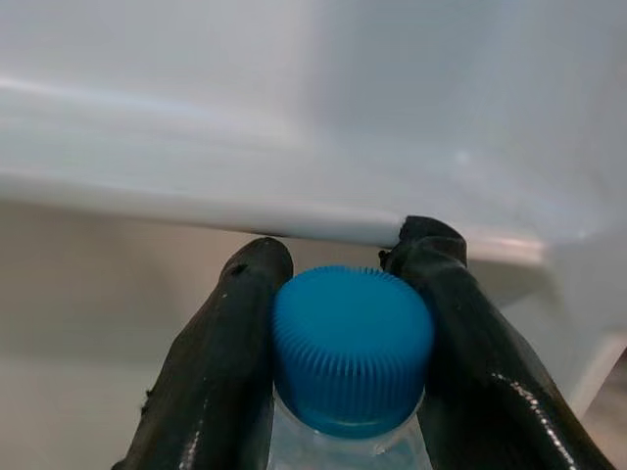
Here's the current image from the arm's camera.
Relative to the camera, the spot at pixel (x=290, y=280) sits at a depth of 76mm.
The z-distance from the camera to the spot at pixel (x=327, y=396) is 64mm.
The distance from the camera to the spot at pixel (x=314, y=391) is 64mm.
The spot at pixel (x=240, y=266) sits 76mm from the camera.
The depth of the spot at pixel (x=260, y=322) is 66mm.
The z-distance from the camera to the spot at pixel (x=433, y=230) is 94mm.
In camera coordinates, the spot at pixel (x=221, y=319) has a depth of 64mm.
